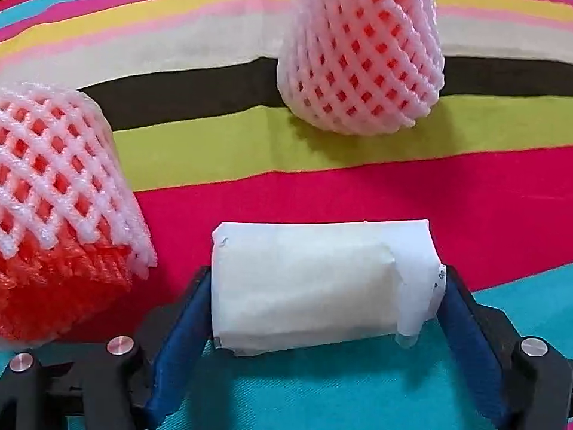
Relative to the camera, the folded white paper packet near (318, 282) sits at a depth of 10.3 centimeters.
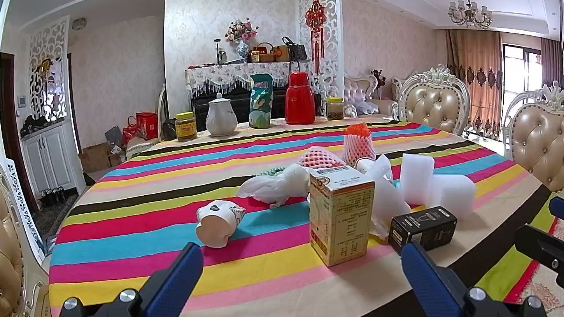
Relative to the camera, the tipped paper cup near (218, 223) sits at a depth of 27.3 centimeters.
